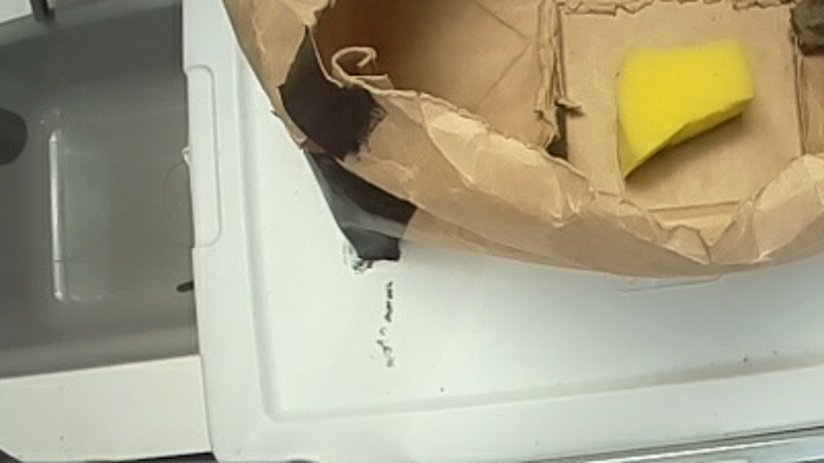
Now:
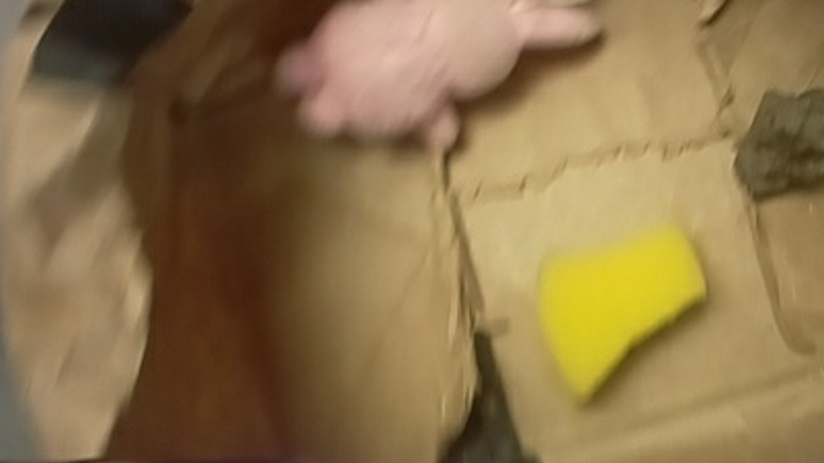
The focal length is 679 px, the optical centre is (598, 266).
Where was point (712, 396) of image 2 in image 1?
[738, 202]
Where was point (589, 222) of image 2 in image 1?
[664, 46]
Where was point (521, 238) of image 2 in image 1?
[606, 49]
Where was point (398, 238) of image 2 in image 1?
[506, 31]
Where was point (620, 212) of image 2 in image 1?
[690, 43]
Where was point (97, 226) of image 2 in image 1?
out of view
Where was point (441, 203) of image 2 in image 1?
[549, 7]
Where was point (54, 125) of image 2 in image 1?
out of view
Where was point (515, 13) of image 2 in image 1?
out of view
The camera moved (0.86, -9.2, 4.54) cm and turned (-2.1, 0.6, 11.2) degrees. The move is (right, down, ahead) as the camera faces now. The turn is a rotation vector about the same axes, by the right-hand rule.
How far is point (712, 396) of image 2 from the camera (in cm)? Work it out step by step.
In image 1: (738, 202)
Lens distortion: small
Without the rotation = (738, 202) rotated by (2.1, -0.6, -11.2) degrees = (714, 152)
Disparity in y = 152 − 396 = -244 px
Pixels from centre = 152 − 266 = -114 px
Depth = (focal length × move down − pixels from centre × move ahead) ÷ disparity = (679 × (-9.2) − (-114) × 4.54) ÷ (-244) = (-6246.8 − (-517.56)) ÷ (-244) = -5729.24 ÷ (-244) = 23.5 cm
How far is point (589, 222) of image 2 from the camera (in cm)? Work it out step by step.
In image 1: (664, 46)
Lens distortion: small
Without the rotation = (664, 46) rotated by (2.1, -0.6, -11.2) degrees = (611, 10)
Disparity in y = 10 − 222 = -212 px
Pixels from centre = 10 − 266 = -256 px
Depth = (focal length × move down − pixels from centre × move ahead) ÷ disparity = (679 × (-9.2) − (-256) × 4.54) ÷ (-212) = (-6246.8 − (-1162.24)) ÷ (-212) = -5084.56 ÷ (-212) = 24.0 cm
